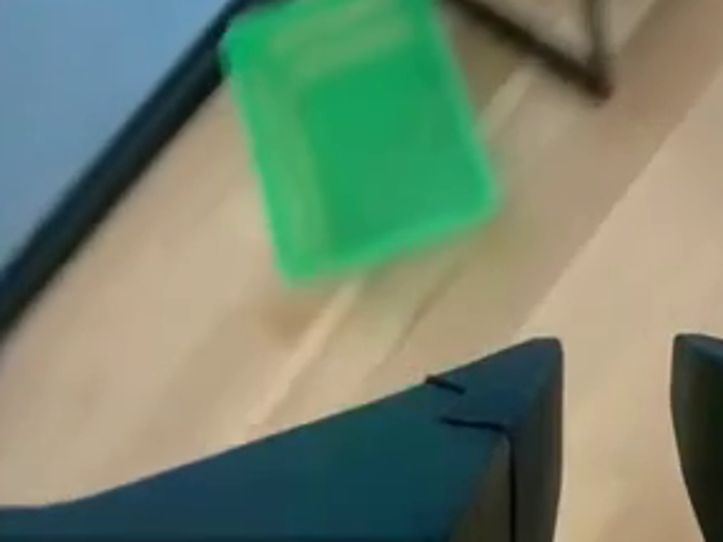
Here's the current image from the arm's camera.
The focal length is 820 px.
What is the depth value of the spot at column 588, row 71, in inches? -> Around 16.5 inches
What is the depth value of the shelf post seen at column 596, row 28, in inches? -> Around 15.0 inches
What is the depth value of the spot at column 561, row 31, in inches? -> Around 15.7 inches
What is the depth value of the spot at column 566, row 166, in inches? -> Around 16.8 inches
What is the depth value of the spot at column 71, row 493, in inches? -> Around 19.0 inches
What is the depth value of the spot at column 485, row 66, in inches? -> Around 17.9 inches
